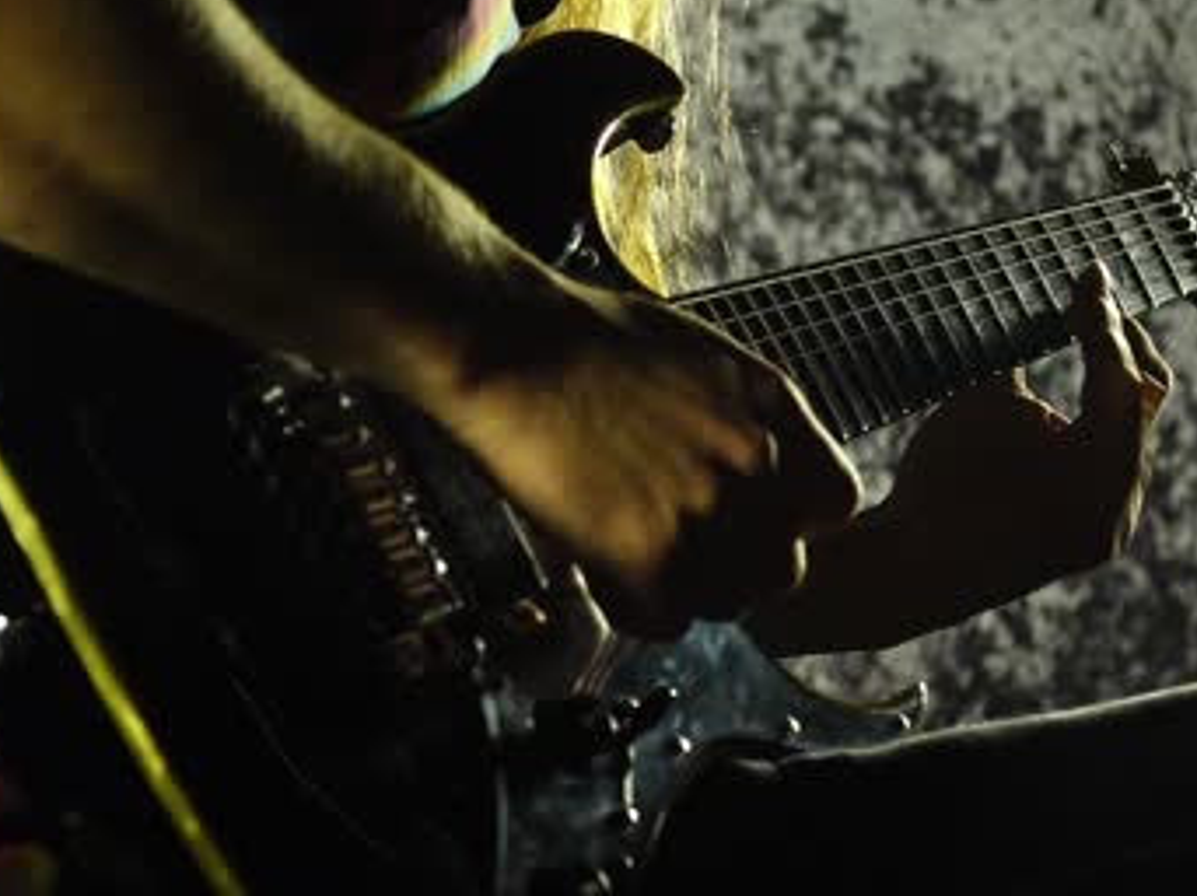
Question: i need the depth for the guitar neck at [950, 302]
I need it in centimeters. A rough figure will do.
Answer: 116 cm

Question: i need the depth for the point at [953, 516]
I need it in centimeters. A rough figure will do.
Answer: 130 cm

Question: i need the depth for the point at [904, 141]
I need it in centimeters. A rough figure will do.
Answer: 171 cm

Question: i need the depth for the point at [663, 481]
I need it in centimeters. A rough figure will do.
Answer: 88 cm

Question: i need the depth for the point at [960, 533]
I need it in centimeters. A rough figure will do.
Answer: 130 cm

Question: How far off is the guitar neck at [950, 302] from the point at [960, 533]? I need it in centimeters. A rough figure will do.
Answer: 17 cm

